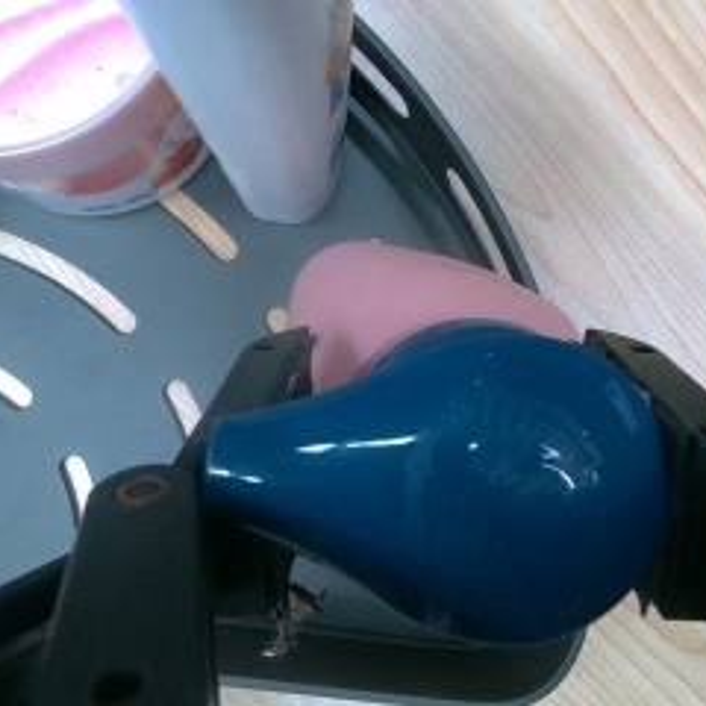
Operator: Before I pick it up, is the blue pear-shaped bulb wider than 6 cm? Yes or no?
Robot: no
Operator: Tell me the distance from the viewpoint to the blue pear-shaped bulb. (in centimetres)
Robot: 7.3
